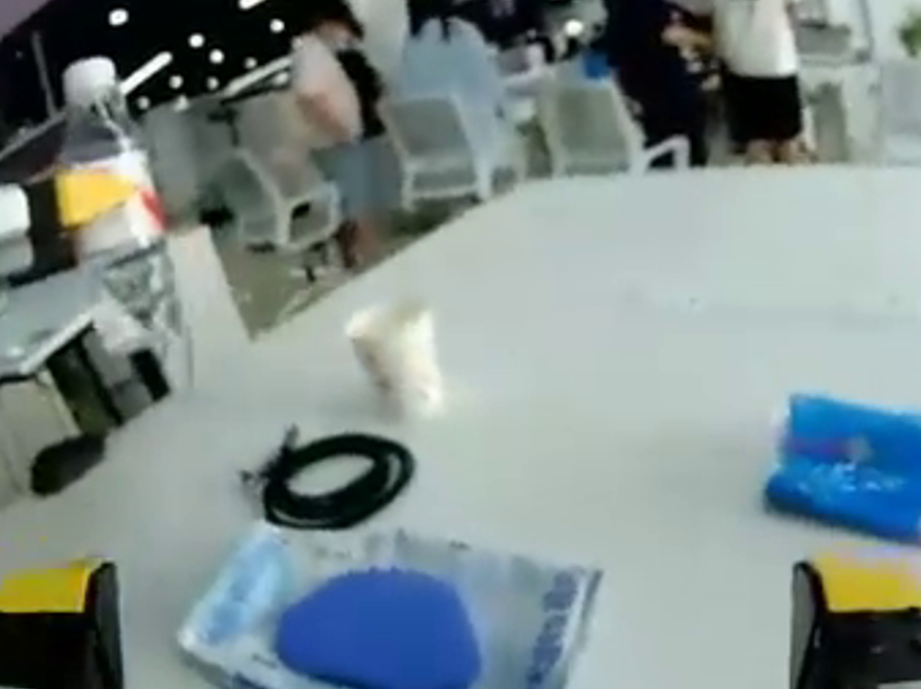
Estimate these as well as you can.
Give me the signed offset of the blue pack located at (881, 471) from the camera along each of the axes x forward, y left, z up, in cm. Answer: (24.4, -23.4, -8.4)
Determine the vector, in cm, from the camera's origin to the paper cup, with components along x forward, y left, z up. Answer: (44.7, 2.9, -4.5)
